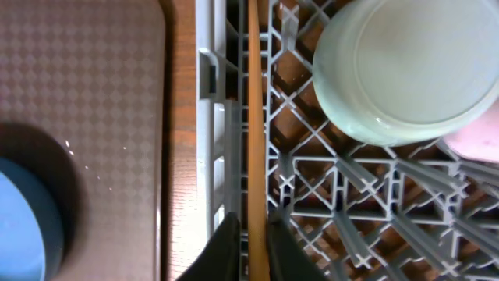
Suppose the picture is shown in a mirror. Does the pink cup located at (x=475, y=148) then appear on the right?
no
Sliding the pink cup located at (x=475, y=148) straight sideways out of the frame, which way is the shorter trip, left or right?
right
